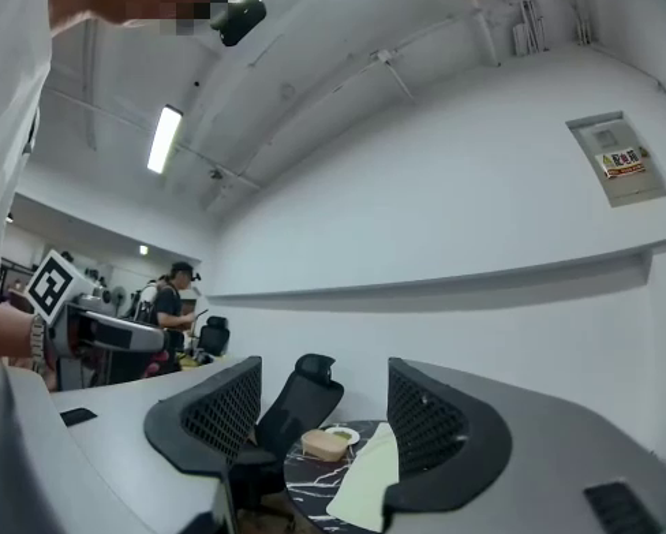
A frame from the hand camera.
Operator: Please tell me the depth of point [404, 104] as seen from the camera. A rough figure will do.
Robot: 1.4m
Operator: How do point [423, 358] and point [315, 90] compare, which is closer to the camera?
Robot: Point [423, 358]
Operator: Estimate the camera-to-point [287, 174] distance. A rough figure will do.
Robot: 2.5m
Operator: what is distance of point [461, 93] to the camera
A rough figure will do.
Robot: 1.1m
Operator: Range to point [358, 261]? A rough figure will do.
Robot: 1.4m
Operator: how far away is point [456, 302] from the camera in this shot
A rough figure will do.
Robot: 1.0m
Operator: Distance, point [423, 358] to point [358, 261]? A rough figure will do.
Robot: 0.7m
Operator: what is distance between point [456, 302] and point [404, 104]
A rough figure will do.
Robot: 1.6m
